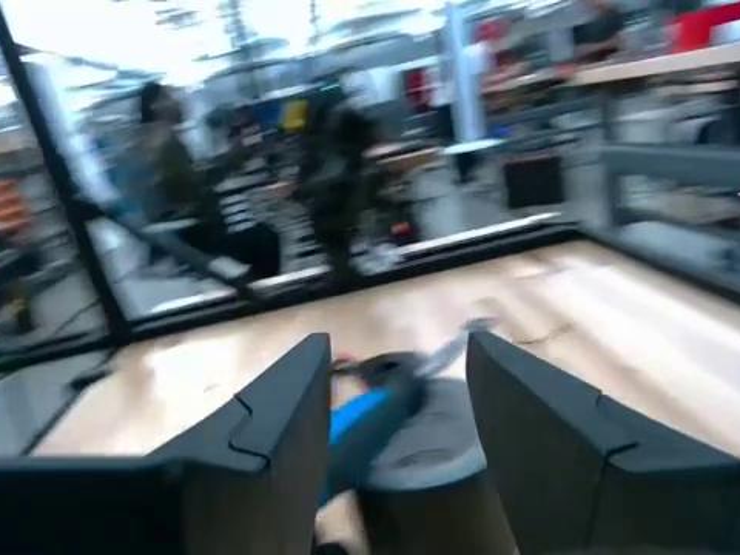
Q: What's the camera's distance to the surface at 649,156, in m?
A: 1.757
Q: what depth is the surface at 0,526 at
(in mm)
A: 34
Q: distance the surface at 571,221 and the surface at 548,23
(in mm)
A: 4318
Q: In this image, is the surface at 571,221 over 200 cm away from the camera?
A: No.
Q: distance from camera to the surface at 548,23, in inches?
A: 171.6
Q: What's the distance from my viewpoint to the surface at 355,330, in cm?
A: 63.0
